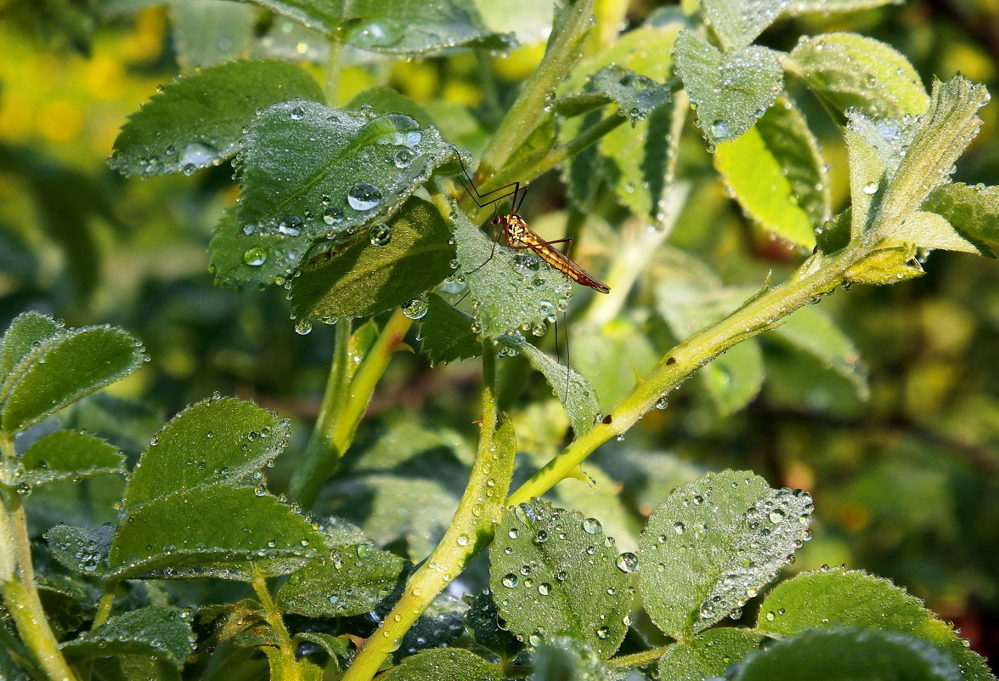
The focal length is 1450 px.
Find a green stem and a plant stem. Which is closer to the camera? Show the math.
Green stem: at (693, 361), depth ≈ 13.8 cm
Plant stem: at (345, 406), depth ≈ 16.1 cm
Comparison: 13.8 < 16.1
Closer to the camera: green stem
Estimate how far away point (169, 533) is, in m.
0.140
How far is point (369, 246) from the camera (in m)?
0.142
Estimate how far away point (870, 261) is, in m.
0.140
